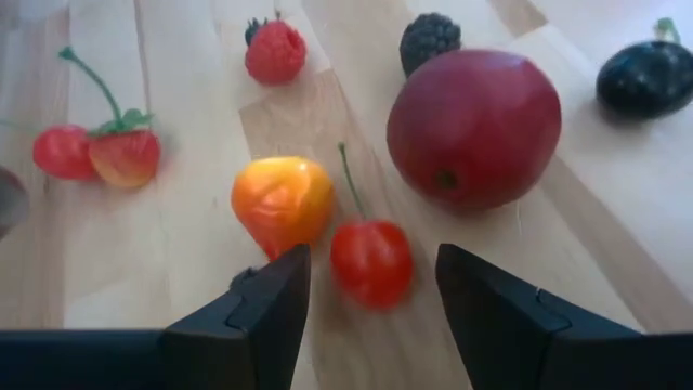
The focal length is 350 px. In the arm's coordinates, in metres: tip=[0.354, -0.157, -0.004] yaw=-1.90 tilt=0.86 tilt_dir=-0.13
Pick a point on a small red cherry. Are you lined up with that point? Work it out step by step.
Small red cherry: pixel (369, 263)
Where the gripper would land if it went straight down: (381, 259)
Error right in the picture ≈ -0.003 m
Error up in the picture ≈ -0.004 m
Picture right, in the arm's axes = (cos(yaw), sin(yaw)) = (cos(-1.90), sin(-1.90)) = (-0.323, -0.946)
Picture up, in the arm's axes = (-sin(yaw), cos(yaw)) = (0.946, -0.323)
Move = error right · picture right + error up · picture up = -0.003 · (-0.323, -0.946) + (-0.004) · (0.946, -0.323) = (-0.003, 0.004) m
Goal = tip + move = (0.354, -0.157) + (-0.003, 0.004) = (0.351, -0.153) m
Distance to move = √((-0.003)² + 0.004²) = 0.005 m
Lined up (within 0.02 m)? 0.005 < 0.02, so yes
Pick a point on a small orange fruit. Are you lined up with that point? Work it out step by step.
Small orange fruit: pixel (280, 203)
Where the gripper would land if it went straight down: (381, 259)
Error right in the picture ≈ -0.026 m
Error up in the picture ≈ 0.012 m
Picture right, in the arm's axes = (cos(yaw), sin(yaw)) = (cos(-1.90), sin(-1.90)) = (-0.323, -0.946)
Picture up, in the arm's axes = (-sin(yaw), cos(yaw)) = (0.946, -0.323)
Move = error right · picture right + error up · picture up = -0.026 · (-0.323, -0.946) + 0.012 · (0.946, -0.323) = (0.020, 0.021) m
Goal = tip + move = (0.354, -0.157) + (0.020, 0.021) = (0.374, -0.136) m
Distance to move = √(0.020² + 0.021²) = 0.029 m
Lined up (within 0.02 m)? 0.029 ≥ 0.02, so no
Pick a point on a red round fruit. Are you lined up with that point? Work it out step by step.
Red round fruit: pixel (474, 128)
Where the gripper would land if it went straight down: (381, 259)
Error right in the picture ≈ 0.029 m
Error up in the picture ≈ 0.021 m
Picture right, in the arm's axes = (cos(yaw), sin(yaw)) = (cos(-1.90), sin(-1.90)) = (-0.323, -0.946)
Picture up, in the arm's axes = (-sin(yaw), cos(yaw)) = (0.946, -0.323)
Move = error right · picture right + error up · picture up = 0.029 · (-0.323, -0.946) + 0.021 · (0.946, -0.323) = (0.010, -0.034) m
Goal = tip + move = (0.354, -0.157) + (0.010, -0.034) = (0.364, -0.191) m
Distance to move = √(0.010² + (-0.034)²) = 0.035 m
Lined up (within 0.02 m)? 0.035 ≥ 0.02, so no
